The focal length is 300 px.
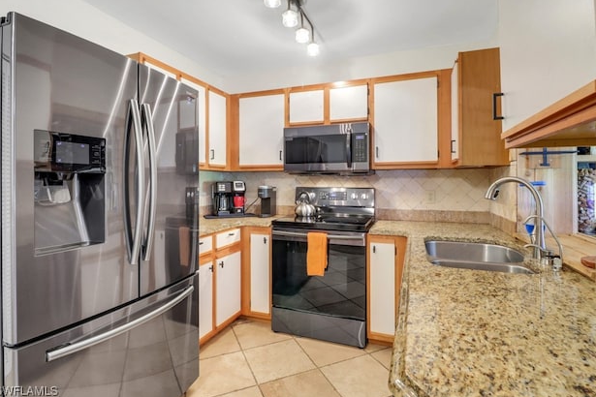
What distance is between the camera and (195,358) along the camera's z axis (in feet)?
5.67

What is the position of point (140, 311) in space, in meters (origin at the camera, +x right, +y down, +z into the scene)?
(-0.71, 0.51, 1.35)

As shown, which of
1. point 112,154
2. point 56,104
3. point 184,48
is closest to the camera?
point 56,104

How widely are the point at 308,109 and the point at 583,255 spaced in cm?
210

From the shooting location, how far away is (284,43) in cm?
245

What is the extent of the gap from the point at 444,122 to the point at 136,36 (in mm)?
2444

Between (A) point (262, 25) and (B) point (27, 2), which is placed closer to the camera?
(B) point (27, 2)

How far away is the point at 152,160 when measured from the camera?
1.38m

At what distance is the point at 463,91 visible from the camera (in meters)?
1.97

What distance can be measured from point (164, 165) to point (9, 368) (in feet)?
2.98

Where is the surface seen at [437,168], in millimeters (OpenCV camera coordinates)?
(1193, -253, 2529)

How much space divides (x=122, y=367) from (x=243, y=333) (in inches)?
50.1

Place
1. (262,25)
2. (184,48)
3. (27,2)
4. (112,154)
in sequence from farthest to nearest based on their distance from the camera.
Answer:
(184,48)
(262,25)
(27,2)
(112,154)

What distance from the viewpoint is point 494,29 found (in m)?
2.24

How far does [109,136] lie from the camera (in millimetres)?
1216

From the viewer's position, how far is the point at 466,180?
253cm

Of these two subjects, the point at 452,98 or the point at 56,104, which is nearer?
the point at 56,104

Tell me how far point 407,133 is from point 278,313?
5.98ft

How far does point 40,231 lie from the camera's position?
106 centimetres

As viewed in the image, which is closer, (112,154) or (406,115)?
(112,154)

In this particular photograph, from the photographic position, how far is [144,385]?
1385mm

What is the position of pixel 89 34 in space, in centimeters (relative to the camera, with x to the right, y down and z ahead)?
(-134, -106, 192)

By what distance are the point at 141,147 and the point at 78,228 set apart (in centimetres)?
40
